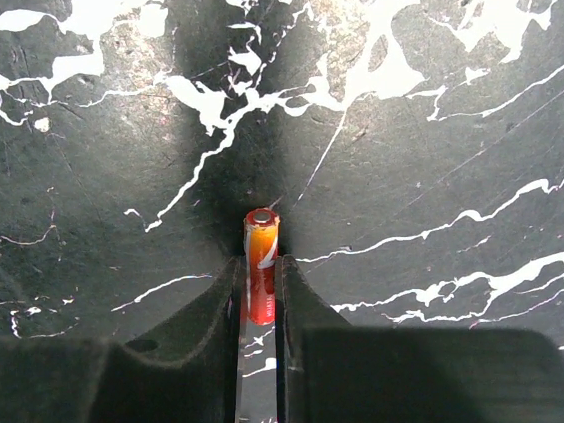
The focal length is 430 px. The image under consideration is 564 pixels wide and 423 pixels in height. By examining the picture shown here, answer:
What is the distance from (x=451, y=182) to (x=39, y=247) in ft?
0.449

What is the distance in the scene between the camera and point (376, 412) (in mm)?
30

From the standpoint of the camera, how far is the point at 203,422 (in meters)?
0.067

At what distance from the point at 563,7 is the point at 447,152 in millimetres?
48

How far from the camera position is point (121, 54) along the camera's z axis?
0.113m

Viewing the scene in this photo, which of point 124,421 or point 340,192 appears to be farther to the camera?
point 340,192

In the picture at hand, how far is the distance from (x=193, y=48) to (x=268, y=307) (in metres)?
0.087

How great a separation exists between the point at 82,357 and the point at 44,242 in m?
0.124

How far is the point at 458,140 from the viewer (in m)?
0.133

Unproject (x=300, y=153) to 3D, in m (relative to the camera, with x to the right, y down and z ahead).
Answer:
(0.006, -0.017, 0.131)

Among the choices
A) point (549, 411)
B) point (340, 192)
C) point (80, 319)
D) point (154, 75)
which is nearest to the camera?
point (549, 411)

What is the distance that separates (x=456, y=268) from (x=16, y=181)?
151 millimetres

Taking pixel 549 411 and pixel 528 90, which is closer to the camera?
pixel 549 411

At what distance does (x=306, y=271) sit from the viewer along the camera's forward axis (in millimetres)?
156

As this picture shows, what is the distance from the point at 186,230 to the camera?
0.143m

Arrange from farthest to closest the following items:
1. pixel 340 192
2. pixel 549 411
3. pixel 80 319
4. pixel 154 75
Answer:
pixel 80 319 > pixel 340 192 > pixel 154 75 > pixel 549 411

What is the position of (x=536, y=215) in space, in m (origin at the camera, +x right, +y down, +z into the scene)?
(0.089, 0.001, 0.150)

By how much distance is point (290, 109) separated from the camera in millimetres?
124

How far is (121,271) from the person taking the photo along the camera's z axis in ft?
0.492

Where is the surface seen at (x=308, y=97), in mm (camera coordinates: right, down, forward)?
(8, -32, 123)

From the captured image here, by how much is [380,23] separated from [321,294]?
0.095m

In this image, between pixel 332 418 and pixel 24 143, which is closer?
pixel 332 418

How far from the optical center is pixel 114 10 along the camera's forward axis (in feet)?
0.353
